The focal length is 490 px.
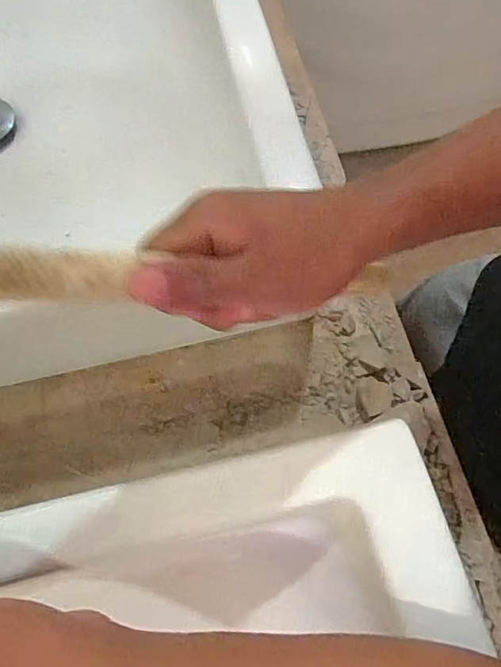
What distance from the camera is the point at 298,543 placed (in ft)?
1.074

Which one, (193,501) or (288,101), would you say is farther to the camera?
(288,101)

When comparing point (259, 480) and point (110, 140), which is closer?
point (259, 480)

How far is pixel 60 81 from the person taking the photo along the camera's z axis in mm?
544

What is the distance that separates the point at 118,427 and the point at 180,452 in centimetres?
6.7

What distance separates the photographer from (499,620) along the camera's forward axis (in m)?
0.399

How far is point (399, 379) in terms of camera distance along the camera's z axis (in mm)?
467

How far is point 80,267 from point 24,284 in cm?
2.0

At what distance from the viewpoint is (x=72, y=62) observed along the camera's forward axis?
54.6 centimetres

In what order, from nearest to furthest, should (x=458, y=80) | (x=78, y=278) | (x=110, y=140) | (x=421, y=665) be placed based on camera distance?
1. (x=78, y=278)
2. (x=421, y=665)
3. (x=110, y=140)
4. (x=458, y=80)

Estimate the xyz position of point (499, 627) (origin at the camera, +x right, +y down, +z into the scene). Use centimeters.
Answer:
(19.1, 22.4, 39.6)

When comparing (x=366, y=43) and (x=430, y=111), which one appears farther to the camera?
(x=430, y=111)

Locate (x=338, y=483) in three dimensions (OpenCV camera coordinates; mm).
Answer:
(51, 86, 290)

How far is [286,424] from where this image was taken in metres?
0.453

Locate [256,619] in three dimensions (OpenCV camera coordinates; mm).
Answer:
(4, 176, 317)

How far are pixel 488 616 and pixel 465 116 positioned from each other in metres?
1.466

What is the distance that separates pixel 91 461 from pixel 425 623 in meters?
0.297

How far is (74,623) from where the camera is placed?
23.9 cm

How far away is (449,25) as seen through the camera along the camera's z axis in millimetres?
1182

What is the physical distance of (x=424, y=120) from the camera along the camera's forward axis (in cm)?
145.3

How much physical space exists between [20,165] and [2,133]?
0.052 m

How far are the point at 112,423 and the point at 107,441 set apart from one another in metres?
0.018

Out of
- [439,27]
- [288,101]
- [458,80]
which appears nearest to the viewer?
[288,101]
